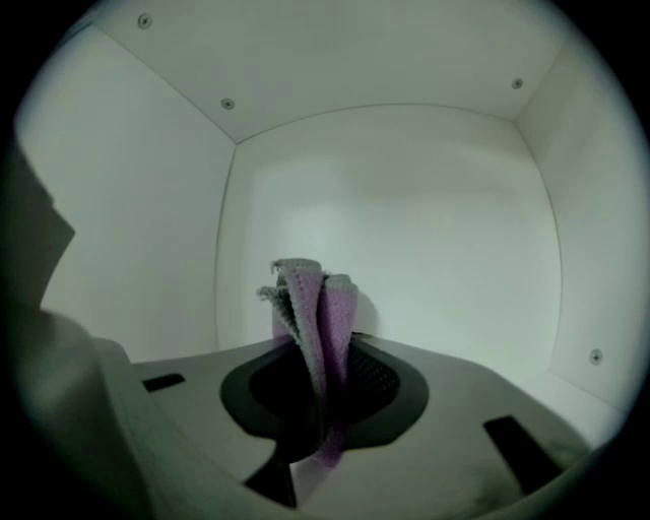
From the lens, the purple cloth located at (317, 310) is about 9.3 cm away.
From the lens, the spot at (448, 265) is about 10.0 cm away.
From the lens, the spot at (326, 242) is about 12.5 cm away.
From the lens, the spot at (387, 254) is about 11.2 cm away.
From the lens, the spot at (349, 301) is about 9.3 cm away.
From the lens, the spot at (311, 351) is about 7.8 cm away.
